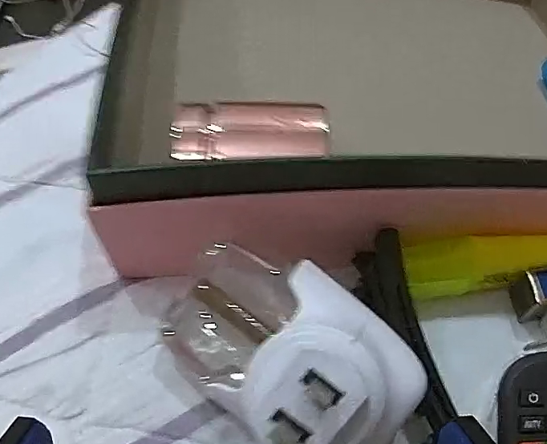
The photo places the point at 320,148 at a depth of 162 millimeters.
The camera sees the point at 446,349 at a depth of 172 millimeters.
Along the camera's viewing axis, the point at 121,30 is 191 millimeters out.
In the depth comparison of the point at 448,183 and the point at 147,278, the closer one is the point at 448,183.
The depth of the point at 216,296 is 152 millimeters.
The camera depth at the point at 447,199 is 160 millimeters.
